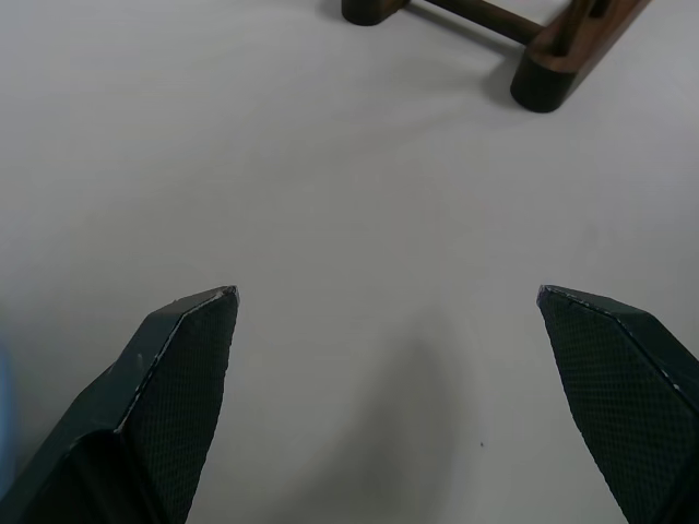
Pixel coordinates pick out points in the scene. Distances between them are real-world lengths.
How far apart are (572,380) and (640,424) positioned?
2.1cm

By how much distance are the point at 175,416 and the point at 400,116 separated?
0.146 m

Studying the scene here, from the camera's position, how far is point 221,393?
0.087 m

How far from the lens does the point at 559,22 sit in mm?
180

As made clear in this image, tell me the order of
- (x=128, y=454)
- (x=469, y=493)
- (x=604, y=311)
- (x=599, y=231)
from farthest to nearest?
(x=599, y=231)
(x=469, y=493)
(x=604, y=311)
(x=128, y=454)

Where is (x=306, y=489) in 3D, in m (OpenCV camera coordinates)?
(-0.010, 0.055, 0.104)

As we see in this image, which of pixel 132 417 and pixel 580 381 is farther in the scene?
pixel 580 381

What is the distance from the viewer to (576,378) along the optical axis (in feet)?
0.282

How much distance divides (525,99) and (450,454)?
0.474 feet

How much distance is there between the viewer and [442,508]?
0.342 feet

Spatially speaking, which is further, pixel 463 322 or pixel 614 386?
pixel 463 322

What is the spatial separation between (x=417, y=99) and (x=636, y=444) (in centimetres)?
15.1

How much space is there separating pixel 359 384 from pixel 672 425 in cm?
7.3

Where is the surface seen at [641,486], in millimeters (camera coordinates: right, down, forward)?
(45, 35, 66)

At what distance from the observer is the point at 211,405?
0.267 feet

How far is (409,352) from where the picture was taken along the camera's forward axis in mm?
125

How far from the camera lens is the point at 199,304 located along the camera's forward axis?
8.1 cm

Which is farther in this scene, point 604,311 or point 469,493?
point 469,493

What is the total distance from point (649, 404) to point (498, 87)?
0.521ft

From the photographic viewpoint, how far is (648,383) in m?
0.065

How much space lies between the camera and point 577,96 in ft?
0.613

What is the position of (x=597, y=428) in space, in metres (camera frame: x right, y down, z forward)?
(0.045, 0.030, 0.078)

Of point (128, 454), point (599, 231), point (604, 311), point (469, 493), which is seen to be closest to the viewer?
point (128, 454)
